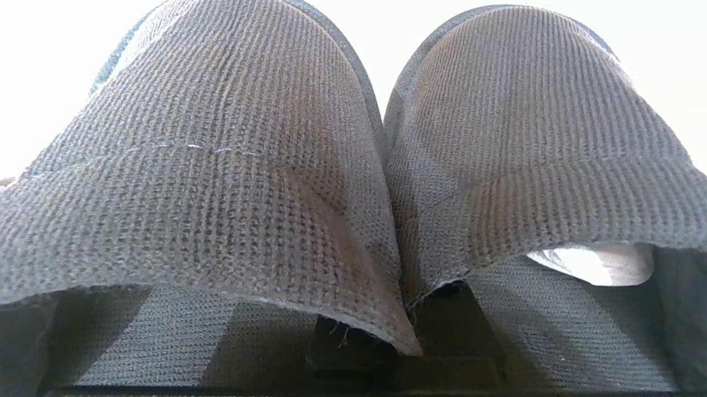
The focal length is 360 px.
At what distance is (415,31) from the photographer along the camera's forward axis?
365 millimetres
